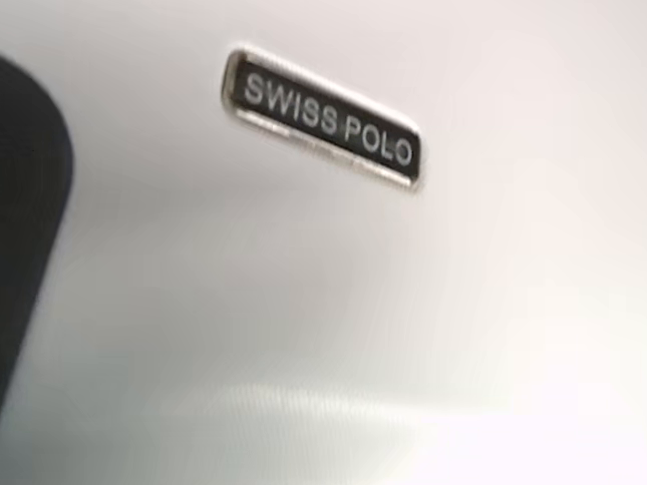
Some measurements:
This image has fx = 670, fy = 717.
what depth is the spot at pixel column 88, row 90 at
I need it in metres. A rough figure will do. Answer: 0.13 m
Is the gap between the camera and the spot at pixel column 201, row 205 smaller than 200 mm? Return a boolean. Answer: True
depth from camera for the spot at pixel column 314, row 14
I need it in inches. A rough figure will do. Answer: 7 in
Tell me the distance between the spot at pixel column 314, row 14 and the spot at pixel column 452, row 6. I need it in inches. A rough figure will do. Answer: 2 in
